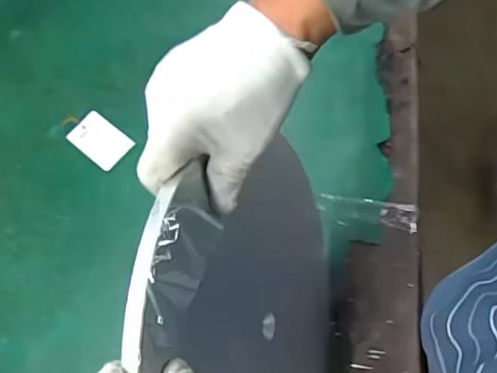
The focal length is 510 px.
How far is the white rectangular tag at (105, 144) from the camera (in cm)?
70.3
